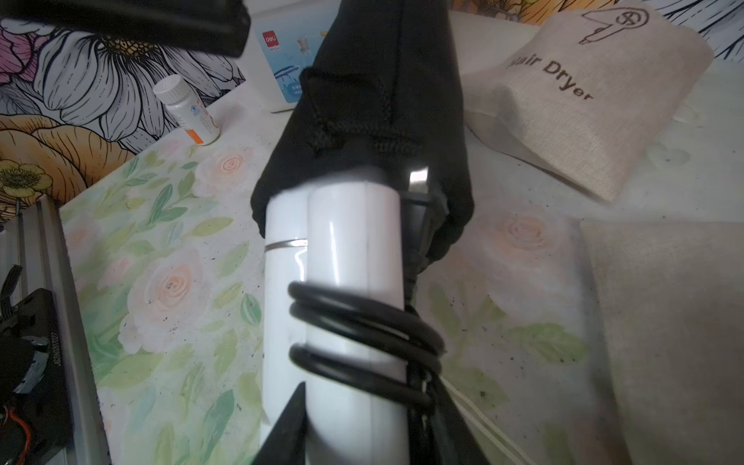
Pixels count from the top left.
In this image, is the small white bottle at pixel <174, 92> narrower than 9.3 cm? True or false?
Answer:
True.
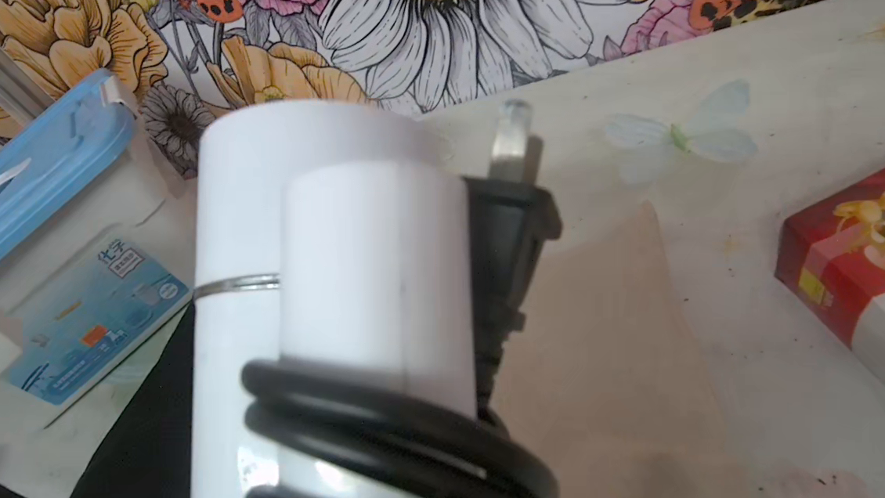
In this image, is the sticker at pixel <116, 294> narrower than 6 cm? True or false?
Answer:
False.
